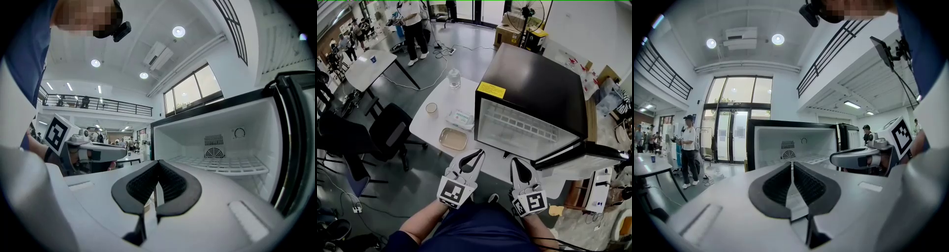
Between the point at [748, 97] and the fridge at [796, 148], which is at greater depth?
Of the point at [748, 97] and the fridge at [796, 148], the more distant from the viewpoint is the point at [748, 97].

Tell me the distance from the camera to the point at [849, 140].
Relative to the camera, the point at [849, 140] sits at a depth of 0.3 m.

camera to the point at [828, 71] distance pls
The point at [828, 71] is at a depth of 1.5 m.

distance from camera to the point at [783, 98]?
Along the camera's viewing axis, the point at [783, 98] is 3.2 m out.

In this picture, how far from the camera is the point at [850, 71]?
Relative to the camera, the point at [850, 71] sits at a depth of 1.1 m.

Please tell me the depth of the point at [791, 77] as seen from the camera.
The point at [791, 77] appears at a camera distance of 3.4 m.

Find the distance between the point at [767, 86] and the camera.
The distance between the lens and the point at [767, 86] is 3.3 m.

